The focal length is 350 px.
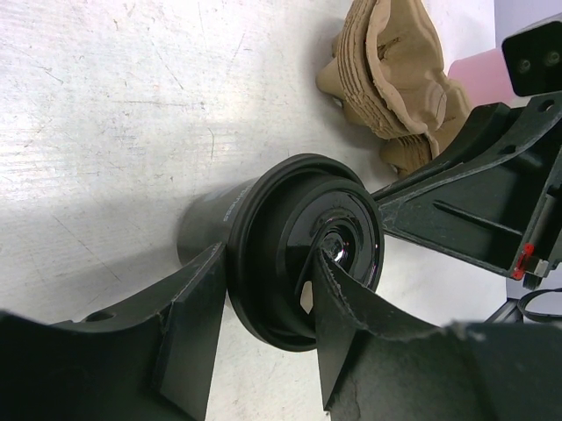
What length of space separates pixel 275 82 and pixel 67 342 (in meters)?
0.25

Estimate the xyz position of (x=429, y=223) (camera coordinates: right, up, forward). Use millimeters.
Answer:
(79, -5, 179)

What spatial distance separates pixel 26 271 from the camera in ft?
0.55

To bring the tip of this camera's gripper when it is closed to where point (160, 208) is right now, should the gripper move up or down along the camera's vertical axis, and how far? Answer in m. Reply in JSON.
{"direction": "up", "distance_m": 0.021}

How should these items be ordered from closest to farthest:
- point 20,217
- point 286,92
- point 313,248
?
point 313,248 < point 20,217 < point 286,92

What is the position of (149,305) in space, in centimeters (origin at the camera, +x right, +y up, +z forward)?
(-3.1, -2.2, 8.2)

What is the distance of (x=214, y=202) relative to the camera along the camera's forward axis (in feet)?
0.65

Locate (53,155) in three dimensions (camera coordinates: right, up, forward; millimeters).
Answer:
(-114, 30, 173)

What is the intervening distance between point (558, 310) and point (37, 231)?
0.78 metres

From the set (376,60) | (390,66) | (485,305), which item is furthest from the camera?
(485,305)

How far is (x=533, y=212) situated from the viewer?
17.5 centimetres

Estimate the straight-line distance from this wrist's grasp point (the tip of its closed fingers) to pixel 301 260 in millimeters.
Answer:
18

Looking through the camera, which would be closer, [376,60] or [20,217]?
[20,217]

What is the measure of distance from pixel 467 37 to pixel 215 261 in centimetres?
52.3

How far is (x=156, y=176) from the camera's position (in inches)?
8.14

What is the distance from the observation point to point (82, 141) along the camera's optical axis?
0.594ft

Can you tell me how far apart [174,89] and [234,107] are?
0.145 feet

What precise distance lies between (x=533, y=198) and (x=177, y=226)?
0.20 meters

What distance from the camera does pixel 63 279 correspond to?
0.18m

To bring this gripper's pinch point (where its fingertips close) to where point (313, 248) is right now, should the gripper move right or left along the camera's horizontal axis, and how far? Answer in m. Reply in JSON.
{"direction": "right", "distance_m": 0.019}

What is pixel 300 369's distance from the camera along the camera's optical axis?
28.7 cm

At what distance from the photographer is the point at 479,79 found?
427 mm

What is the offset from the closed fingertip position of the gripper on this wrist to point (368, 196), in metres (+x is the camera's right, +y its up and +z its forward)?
(0.046, 0.025, 0.009)

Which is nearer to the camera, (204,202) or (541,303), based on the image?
(204,202)

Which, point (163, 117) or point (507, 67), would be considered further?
point (507, 67)

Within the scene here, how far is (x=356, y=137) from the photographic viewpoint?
328mm

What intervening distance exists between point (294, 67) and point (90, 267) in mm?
206
